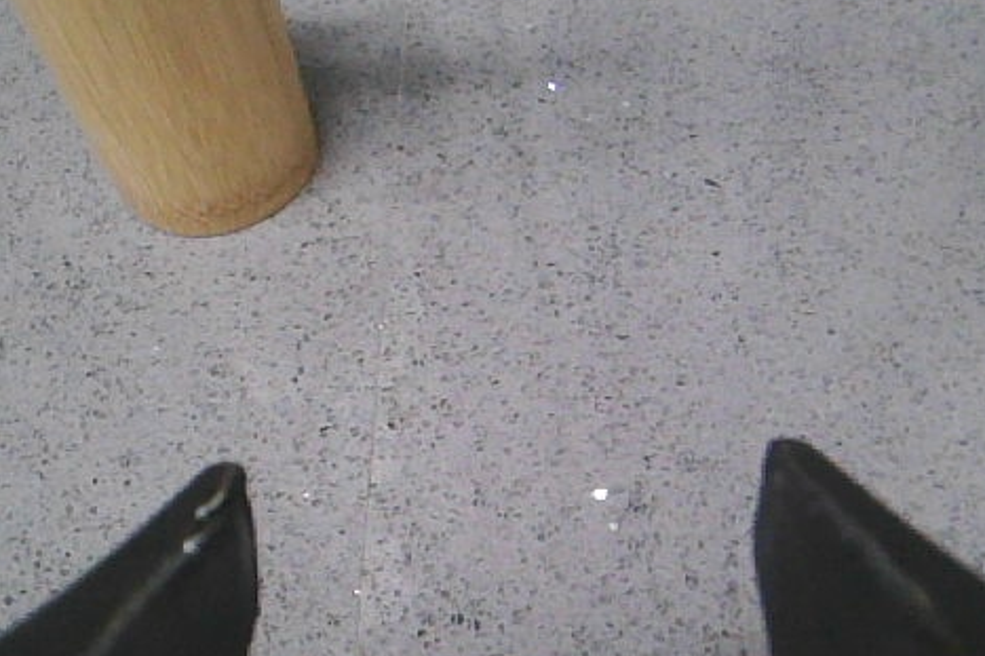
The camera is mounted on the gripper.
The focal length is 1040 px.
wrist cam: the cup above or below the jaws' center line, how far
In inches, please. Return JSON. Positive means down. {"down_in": -1.3}
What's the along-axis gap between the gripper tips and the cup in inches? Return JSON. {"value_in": 8.0}
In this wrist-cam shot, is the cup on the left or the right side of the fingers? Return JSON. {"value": "left"}
